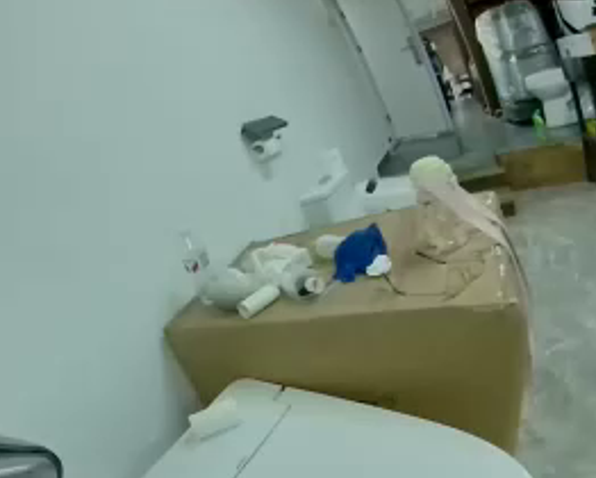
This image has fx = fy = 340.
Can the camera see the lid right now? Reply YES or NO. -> YES.
